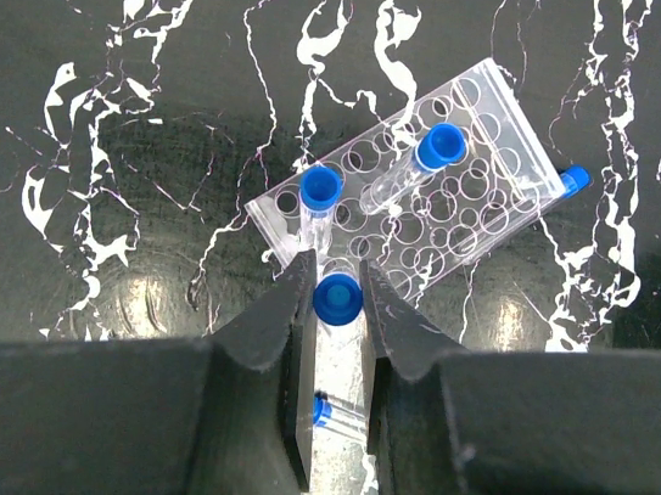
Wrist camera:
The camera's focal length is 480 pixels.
Question: If the image centre were the origin and the x-axis pointed right, would the blue-capped tube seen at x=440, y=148's x value be negative or positive?
Answer: positive

Question: Would pushing the blue cap seen at x=337, y=294 to the right, as seen from the camera, move it toward the blue-capped tube?
Answer: yes

Question: Reading the image line by line, starting at the top like a page of text, which of the blue cap seen at x=337, y=294 or the blue-capped tube comes later?
Answer: the blue cap

